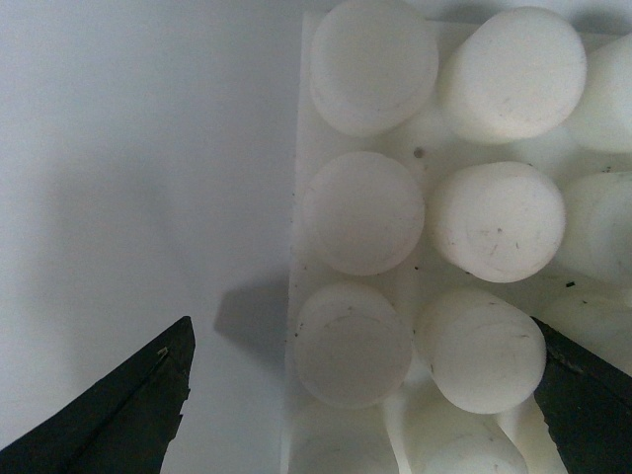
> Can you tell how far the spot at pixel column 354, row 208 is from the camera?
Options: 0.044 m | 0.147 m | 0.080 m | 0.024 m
0.080 m
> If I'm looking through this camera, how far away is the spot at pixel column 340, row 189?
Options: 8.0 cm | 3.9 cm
8.0 cm
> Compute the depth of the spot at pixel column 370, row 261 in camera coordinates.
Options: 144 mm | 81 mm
81 mm
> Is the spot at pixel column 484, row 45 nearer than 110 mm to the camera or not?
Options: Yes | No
Yes
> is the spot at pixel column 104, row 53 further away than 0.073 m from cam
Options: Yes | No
Yes
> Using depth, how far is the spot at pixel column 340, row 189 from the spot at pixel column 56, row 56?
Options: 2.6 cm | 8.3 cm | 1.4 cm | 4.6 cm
8.3 cm
